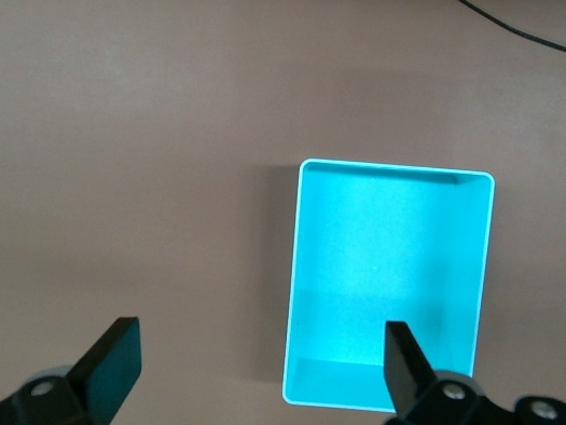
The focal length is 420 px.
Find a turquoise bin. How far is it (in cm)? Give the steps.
Location: (390, 247)
Edges: (292, 280), (481, 295)
Size in pixels = √((481 - 292)² + (295 - 280)²) = 190 px
Physical size ≈ 26.0 cm
Depth = focal length × physical size / size in pixels = 420 × 26.0 / 190 = 57.5 cm
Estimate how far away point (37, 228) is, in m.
0.632
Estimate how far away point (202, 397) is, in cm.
64.6
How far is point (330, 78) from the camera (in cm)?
60.1
